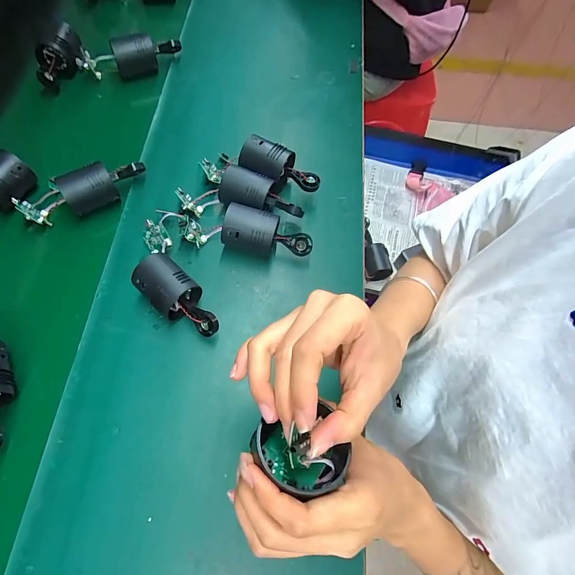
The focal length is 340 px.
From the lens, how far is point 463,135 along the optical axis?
2017 millimetres

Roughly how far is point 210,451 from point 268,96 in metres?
0.57

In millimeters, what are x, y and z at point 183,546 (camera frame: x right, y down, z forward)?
(-104, 258, 309)

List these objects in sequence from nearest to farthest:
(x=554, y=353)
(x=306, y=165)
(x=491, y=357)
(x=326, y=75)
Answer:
(x=554, y=353), (x=491, y=357), (x=306, y=165), (x=326, y=75)

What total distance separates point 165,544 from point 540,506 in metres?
0.32

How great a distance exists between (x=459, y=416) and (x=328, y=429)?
0.16 meters

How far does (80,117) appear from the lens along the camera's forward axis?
673 millimetres

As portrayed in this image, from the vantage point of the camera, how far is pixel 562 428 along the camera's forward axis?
20.6 cm

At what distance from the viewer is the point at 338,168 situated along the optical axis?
55.6cm

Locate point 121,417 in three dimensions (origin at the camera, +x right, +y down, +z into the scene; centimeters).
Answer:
(-19.1, 15.0, 36.2)

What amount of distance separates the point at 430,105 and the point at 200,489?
1.24 metres

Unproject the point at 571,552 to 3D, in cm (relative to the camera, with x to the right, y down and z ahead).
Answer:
(16.2, 15.2, 19.4)

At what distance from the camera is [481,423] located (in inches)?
9.86

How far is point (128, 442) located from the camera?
35.3 cm

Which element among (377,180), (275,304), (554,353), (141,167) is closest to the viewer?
(554,353)

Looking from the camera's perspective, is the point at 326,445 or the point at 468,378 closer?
the point at 326,445

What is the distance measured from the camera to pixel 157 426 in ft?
1.21

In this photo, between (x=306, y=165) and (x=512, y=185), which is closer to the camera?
(x=512, y=185)

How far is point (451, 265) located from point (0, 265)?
21.25 inches

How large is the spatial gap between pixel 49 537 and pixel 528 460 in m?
0.42

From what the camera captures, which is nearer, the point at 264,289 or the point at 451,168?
the point at 264,289

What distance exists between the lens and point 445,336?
285mm

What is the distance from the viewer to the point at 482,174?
3.061ft
